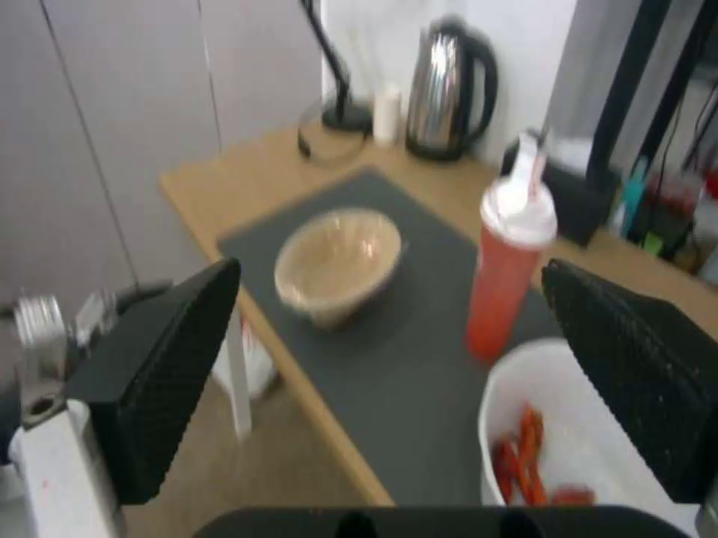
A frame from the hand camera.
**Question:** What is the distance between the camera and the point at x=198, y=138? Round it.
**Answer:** 51 in

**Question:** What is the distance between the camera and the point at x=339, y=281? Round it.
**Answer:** 23 in

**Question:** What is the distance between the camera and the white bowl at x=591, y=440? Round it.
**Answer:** 17 in

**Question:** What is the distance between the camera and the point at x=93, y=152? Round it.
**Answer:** 46 in

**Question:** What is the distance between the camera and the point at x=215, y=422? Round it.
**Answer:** 51 in

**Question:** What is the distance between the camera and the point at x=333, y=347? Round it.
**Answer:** 21 in

